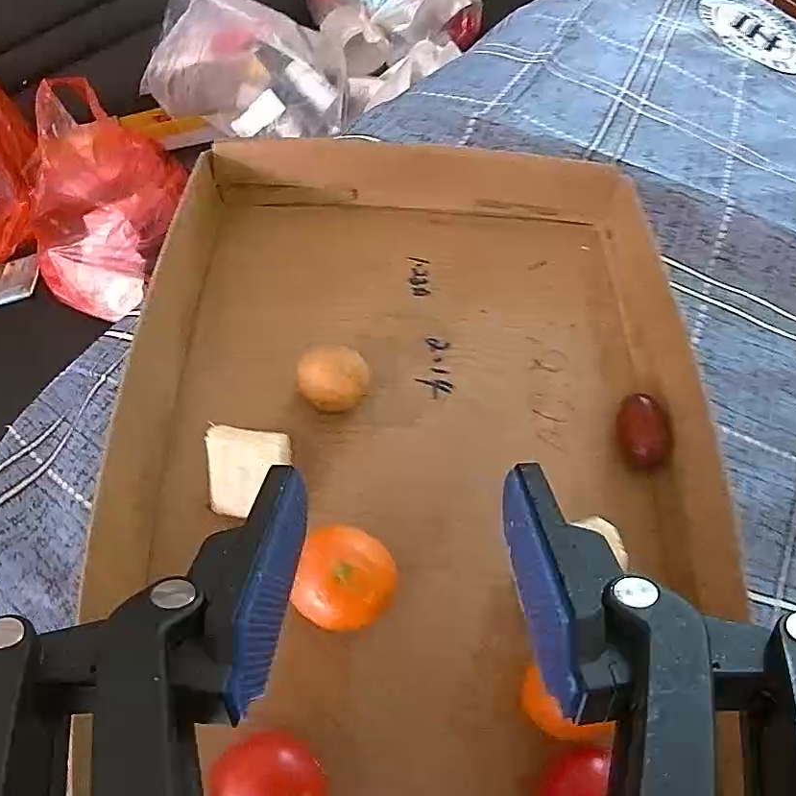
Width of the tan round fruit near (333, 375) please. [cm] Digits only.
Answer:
2.7
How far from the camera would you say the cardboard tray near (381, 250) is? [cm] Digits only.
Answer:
27.4
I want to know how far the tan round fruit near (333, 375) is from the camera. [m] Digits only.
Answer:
0.210
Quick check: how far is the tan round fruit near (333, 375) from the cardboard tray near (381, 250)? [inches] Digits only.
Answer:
3.3
